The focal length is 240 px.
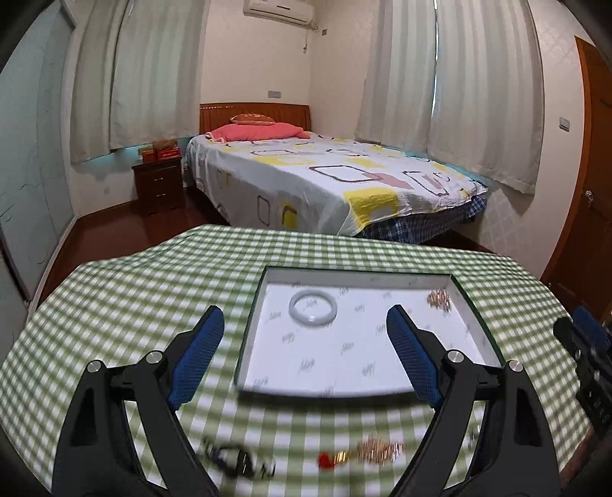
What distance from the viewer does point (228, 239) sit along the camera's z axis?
52.7 centimetres

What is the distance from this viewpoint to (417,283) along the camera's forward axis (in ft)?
1.216

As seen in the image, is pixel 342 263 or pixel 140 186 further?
pixel 140 186

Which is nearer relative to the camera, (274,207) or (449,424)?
(449,424)

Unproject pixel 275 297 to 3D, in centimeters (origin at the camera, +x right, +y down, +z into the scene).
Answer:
(-4.5, 7.6, 34.9)

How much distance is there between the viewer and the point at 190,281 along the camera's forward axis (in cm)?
36.3

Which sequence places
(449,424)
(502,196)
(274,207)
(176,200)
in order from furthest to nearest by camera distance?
(176,200) → (502,196) → (274,207) → (449,424)

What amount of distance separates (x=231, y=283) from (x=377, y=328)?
23.7 centimetres

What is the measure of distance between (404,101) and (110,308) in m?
2.139

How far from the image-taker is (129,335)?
0.245 metres

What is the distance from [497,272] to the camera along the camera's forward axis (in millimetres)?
448

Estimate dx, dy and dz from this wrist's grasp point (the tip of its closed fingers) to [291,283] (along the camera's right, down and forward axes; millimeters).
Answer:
(-23, 24, 243)

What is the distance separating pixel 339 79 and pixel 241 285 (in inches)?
103.66

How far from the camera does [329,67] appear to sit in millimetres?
2136

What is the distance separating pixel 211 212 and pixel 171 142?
2.515ft

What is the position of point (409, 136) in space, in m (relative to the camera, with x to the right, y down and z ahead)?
(0.841, -0.894, 1.627)

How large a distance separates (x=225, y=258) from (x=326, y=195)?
1.014 ft

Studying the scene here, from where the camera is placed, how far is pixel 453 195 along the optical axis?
1.016m

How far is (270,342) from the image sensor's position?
275 millimetres

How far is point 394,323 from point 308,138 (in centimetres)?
231.8

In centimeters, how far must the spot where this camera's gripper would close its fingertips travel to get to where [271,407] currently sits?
15.2

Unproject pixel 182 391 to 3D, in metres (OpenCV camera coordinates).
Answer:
(-0.042, 0.050, 0.062)

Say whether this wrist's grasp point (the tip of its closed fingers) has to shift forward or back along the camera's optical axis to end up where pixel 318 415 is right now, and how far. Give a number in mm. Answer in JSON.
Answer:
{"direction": "forward", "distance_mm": 64}

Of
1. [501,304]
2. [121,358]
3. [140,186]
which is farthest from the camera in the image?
[140,186]

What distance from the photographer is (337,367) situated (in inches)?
9.74

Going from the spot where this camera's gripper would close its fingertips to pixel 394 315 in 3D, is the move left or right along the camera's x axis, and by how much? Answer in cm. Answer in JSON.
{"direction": "right", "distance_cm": 4.2}

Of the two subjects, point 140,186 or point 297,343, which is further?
point 140,186
